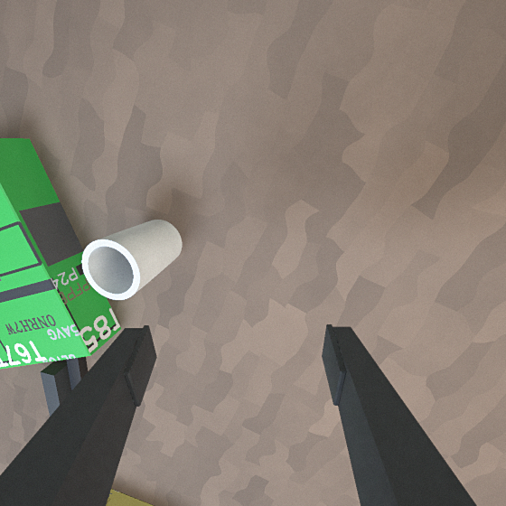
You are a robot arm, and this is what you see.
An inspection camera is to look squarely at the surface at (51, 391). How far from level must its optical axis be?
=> 89 deg.
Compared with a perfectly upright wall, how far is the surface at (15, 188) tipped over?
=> 0 deg.
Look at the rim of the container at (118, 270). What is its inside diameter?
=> 25 mm.
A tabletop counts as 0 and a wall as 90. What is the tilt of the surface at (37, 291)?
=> 0 deg.
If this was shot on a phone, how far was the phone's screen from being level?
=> 24 deg.
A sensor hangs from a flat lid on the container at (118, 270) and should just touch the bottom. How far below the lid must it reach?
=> 43 mm.
